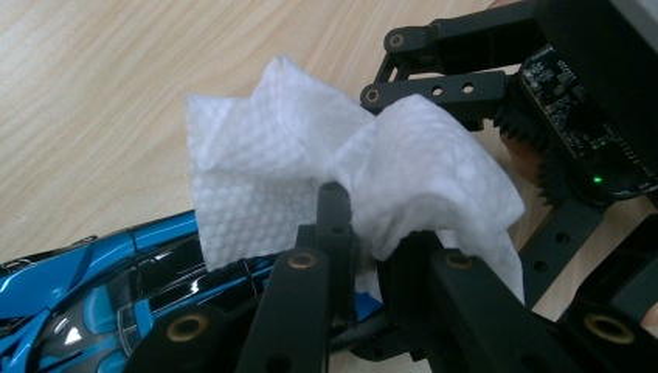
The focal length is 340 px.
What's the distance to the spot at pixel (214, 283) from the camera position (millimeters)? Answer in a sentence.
The spot at pixel (214, 283) sits 83 millimeters from the camera.
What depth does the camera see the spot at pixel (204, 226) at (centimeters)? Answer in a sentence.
Seen from the camera, the spot at pixel (204, 226) lies at a depth of 9.1 centimeters.
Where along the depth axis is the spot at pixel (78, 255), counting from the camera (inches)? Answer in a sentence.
The depth of the spot at pixel (78, 255) is 4.0 inches.
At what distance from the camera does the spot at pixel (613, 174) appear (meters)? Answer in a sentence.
Relative to the camera, the spot at pixel (613, 174) sits at a depth of 0.088 meters.
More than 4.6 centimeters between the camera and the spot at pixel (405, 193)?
yes
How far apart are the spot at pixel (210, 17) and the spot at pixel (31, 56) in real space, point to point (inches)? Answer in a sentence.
Taking depth into account, the spot at pixel (210, 17) and the spot at pixel (31, 56) are 3.3 inches apart.
